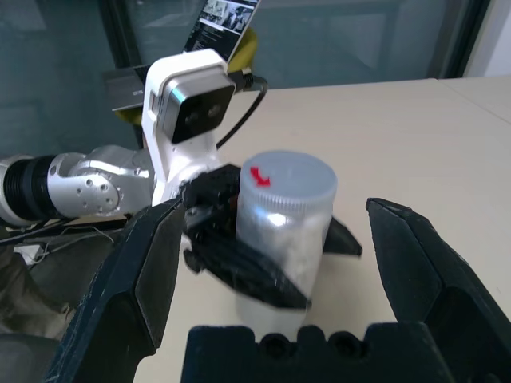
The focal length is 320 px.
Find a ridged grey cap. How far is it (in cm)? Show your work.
Location: (288, 183)
Edge pixels: (240, 177), (336, 188)
Size in the image = √((336 - 240)² + (188 - 177)²) = 97 px
Real size ≈ 5.3 cm
Depth = focal length × real size / size in the image = 320 × 5.3 / 97 = 17.5 cm
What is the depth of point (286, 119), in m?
0.64
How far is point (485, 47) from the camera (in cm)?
129.0
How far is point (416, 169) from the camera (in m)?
0.46
